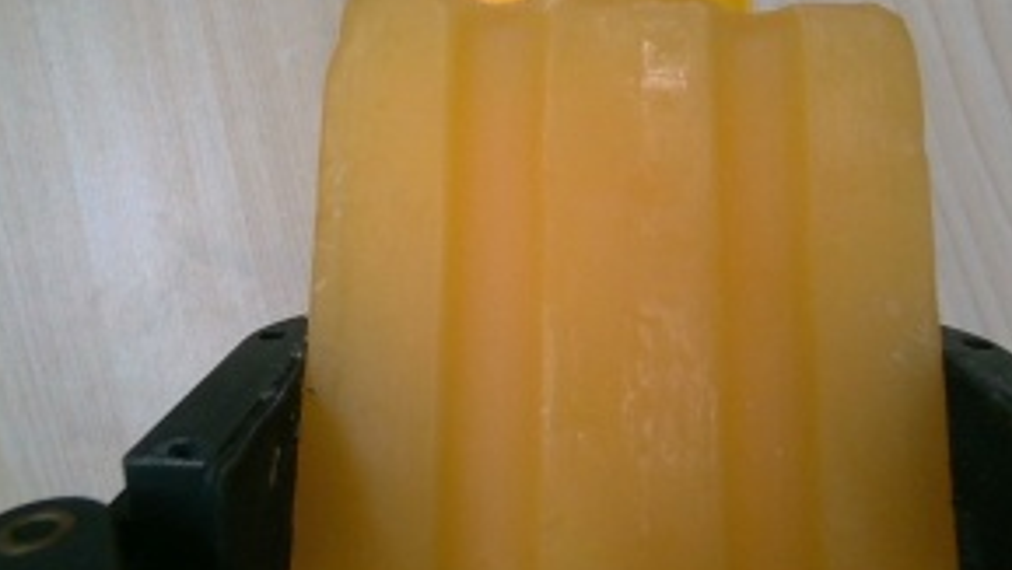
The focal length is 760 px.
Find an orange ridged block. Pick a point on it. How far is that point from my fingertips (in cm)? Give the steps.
Where the fingertips would meet: pixel (594, 344), depth ≈ 11.2 cm
Orange ridged block: pixel (625, 519), depth ≈ 7.5 cm
Forward = object depth - fingertip depth = 7.5 - 11.2 = -3.7 cm
Right of the fingertips ≈ 0.0 cm
Down from the fingertips ≈ 1.5 cm
Straight-line distance = √(forward² + right² + down²) = √((-3.7)² + 0.0² + 1.5²) = 4.0 cm
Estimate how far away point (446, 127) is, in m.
0.08
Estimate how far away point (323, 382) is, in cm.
7.9
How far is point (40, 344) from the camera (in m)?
0.19
